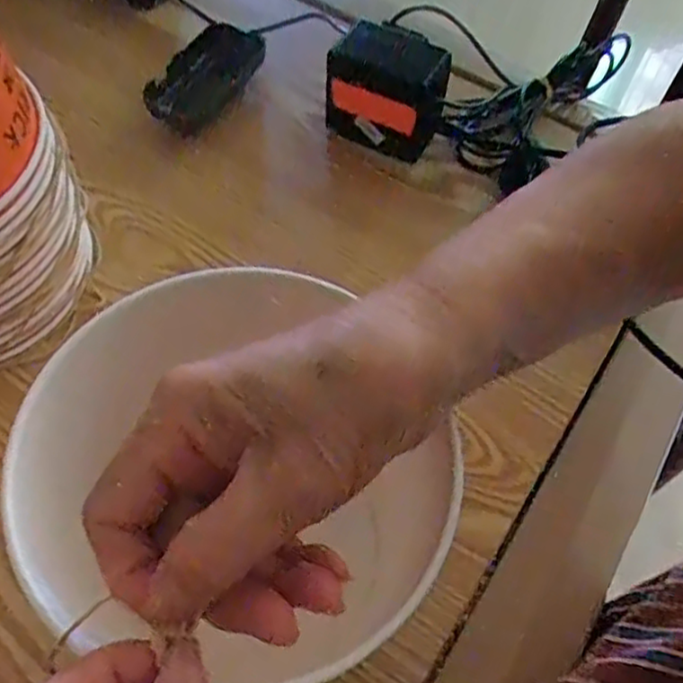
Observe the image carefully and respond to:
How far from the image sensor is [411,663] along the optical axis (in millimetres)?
346

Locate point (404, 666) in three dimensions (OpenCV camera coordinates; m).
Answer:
(0.031, 0.158, 0.345)

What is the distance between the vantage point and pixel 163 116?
1.724 ft

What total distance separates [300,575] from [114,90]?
0.451m

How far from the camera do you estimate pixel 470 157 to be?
511 mm

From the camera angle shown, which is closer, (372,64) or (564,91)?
(372,64)

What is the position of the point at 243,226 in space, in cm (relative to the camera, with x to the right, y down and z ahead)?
(-6.8, -8.0, 48.7)

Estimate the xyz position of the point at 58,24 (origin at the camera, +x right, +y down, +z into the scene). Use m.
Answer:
(-0.238, -0.267, 0.587)

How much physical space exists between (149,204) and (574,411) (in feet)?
1.029

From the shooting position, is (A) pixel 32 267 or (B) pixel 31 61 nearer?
(A) pixel 32 267

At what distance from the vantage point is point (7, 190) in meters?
0.350

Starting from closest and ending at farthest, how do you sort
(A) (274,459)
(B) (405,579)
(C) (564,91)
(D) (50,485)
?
1. (A) (274,459)
2. (D) (50,485)
3. (B) (405,579)
4. (C) (564,91)

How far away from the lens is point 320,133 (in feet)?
1.753

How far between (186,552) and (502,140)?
381mm

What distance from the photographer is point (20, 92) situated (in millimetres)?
355

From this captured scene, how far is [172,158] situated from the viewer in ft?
1.680

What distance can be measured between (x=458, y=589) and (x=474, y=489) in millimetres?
55

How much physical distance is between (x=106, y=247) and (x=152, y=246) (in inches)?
1.17

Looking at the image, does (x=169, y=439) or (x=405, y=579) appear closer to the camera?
(x=169, y=439)

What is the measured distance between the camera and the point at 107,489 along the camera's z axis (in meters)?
0.211

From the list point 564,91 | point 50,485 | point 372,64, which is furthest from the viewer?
point 564,91

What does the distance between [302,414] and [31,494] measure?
11.4cm

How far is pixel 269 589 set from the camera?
0.739ft
